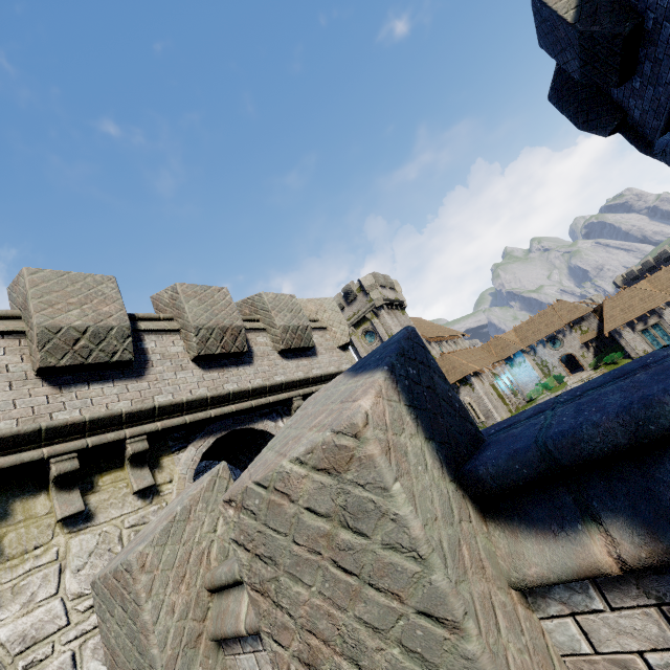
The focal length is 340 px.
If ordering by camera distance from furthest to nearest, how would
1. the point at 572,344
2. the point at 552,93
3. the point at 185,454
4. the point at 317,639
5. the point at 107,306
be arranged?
the point at 572,344, the point at 552,93, the point at 185,454, the point at 107,306, the point at 317,639

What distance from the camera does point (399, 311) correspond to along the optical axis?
39.7m

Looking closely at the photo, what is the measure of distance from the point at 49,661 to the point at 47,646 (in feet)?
0.51

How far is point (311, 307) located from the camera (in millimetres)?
11891

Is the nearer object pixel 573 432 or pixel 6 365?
pixel 573 432

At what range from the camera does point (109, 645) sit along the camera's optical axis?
3414mm

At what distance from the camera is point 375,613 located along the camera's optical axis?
1472mm

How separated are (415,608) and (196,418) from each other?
6159 millimetres

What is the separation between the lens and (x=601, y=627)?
1.41 metres

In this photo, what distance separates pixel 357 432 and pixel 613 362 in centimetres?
4962

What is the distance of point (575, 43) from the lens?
212 inches

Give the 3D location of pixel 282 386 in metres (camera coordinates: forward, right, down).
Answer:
(8.67, -1.37, 1.34)

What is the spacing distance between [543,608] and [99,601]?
4294mm

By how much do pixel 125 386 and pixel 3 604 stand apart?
10.0ft

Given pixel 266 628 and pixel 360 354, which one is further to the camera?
pixel 360 354

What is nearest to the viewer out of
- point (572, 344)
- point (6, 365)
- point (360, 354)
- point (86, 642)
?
point (86, 642)

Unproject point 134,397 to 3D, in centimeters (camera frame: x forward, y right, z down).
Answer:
(602, -360, 112)

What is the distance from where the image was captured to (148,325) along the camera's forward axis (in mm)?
6969

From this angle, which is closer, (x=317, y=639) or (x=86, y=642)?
(x=317, y=639)

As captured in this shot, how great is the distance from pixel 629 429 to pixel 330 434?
4.09 feet

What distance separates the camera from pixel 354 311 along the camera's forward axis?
37.9 metres

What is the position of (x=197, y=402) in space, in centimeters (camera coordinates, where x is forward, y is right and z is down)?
(679, -279, 137)

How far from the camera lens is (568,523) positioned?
4.79 feet
